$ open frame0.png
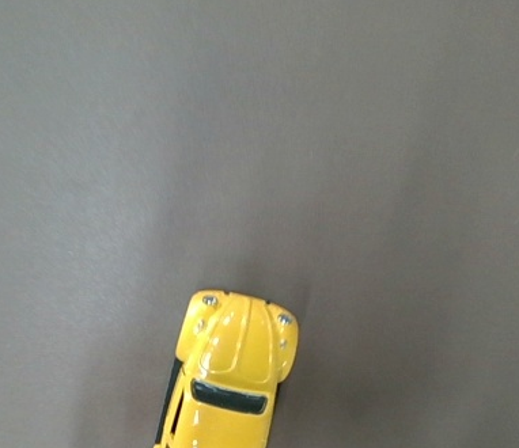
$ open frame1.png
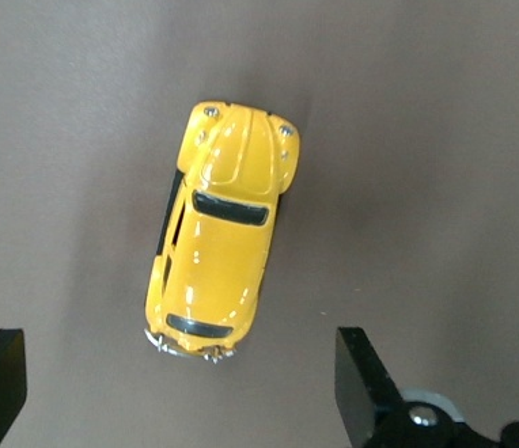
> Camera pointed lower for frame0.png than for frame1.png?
no
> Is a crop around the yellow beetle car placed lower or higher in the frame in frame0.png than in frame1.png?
lower
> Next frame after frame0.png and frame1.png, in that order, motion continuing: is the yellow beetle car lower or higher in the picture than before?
higher
